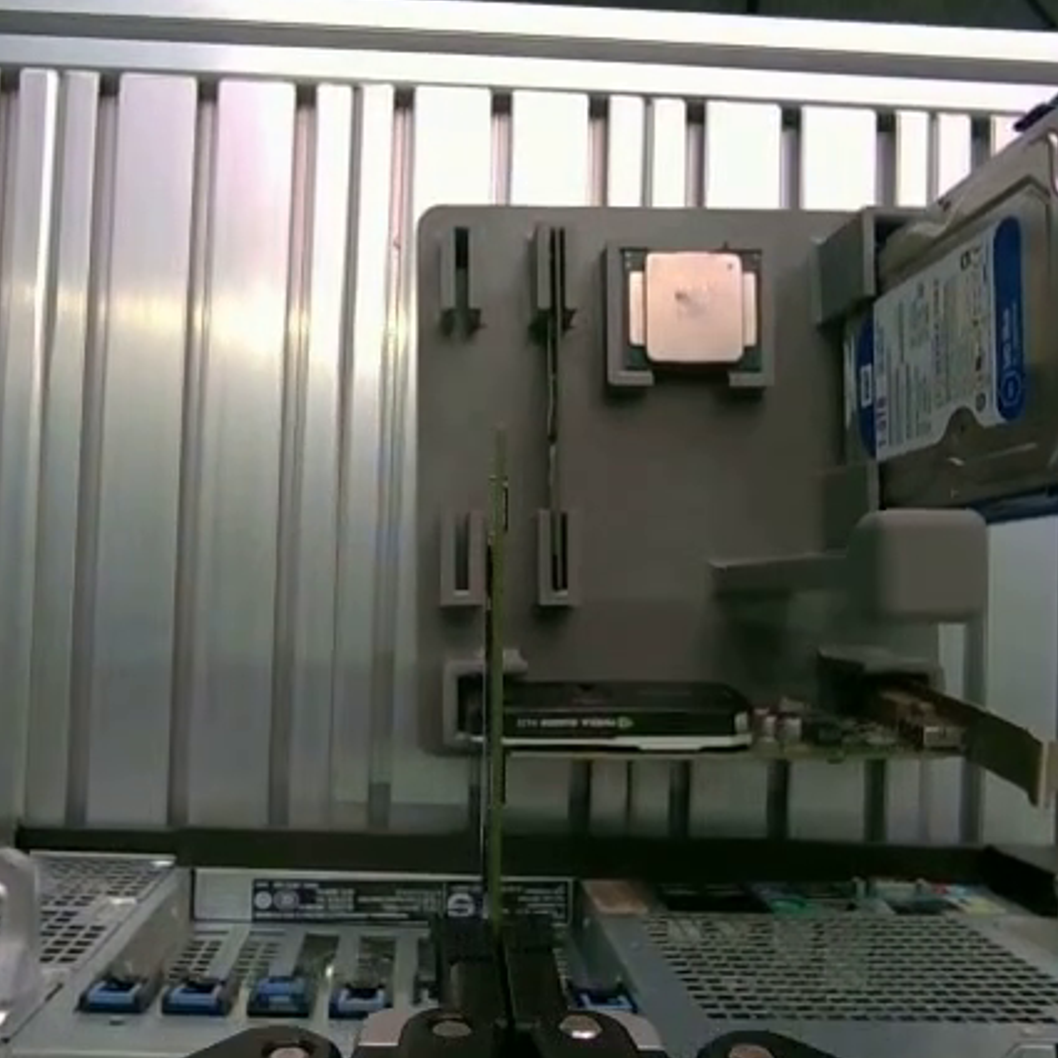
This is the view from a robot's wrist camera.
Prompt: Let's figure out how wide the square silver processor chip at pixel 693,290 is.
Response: 4 cm

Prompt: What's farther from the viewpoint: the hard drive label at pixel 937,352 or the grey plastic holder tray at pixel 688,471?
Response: The grey plastic holder tray is the farther one.

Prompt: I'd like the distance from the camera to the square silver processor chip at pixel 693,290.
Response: Roughly 38 cm.

